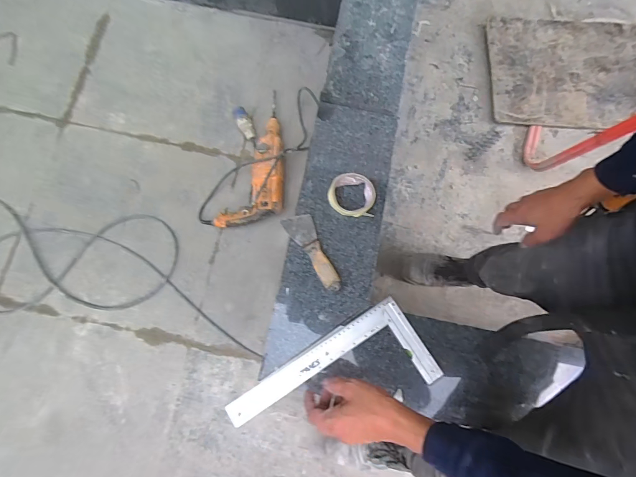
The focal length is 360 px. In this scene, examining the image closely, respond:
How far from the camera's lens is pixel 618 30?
157.8cm

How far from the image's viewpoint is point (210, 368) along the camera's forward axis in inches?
41.37

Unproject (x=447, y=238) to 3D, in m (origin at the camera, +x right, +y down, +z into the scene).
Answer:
(0.492, 0.001, 1.354)

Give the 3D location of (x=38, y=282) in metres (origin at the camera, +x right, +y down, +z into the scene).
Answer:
(-0.865, 0.136, 1.100)

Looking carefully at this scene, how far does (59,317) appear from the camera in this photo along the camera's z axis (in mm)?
1064

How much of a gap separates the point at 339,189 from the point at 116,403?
0.902m

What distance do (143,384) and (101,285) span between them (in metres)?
0.327

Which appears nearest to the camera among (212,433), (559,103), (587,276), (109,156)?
(587,276)

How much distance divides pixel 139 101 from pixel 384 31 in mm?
881

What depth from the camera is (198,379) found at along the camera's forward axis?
1.044 m

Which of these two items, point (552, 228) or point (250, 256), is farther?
point (250, 256)

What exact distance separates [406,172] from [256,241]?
67.1cm

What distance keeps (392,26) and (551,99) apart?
3.396ft

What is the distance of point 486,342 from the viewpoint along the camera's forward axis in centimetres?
67.5

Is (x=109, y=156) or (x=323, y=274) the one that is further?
(x=109, y=156)

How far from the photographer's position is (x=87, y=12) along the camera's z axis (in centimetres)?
129.3

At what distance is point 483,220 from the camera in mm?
1366

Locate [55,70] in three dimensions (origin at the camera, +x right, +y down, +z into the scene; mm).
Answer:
(-939, -601, 1270)

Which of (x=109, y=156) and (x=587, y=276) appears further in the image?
(x=109, y=156)

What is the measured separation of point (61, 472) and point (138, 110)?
1125 mm

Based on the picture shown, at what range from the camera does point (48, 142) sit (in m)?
1.208

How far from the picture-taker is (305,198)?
729mm

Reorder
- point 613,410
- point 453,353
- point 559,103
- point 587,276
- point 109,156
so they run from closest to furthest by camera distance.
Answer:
point 613,410
point 587,276
point 453,353
point 109,156
point 559,103
